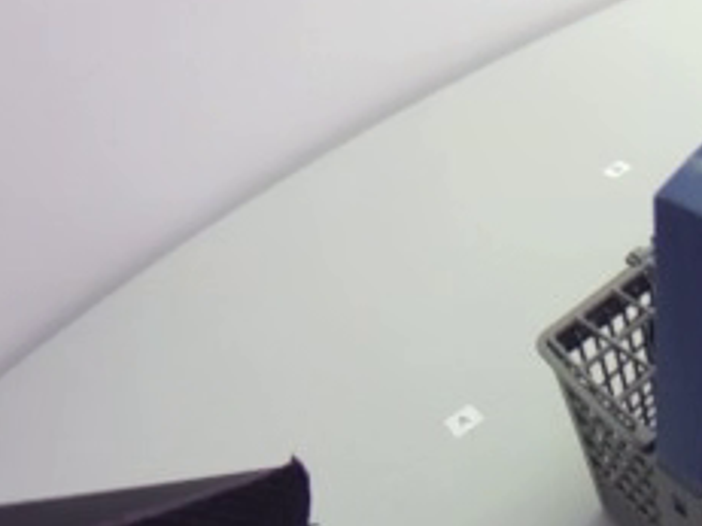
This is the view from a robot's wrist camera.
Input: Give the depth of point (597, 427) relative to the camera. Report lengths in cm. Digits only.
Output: 21.3
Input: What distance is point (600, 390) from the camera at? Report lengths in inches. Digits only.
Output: 7.8
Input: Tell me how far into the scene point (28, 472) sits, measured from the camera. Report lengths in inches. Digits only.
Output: 19.4
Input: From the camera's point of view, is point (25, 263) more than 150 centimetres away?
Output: Nope.
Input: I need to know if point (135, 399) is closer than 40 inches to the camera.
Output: Yep.
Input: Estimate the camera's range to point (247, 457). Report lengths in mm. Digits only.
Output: 408
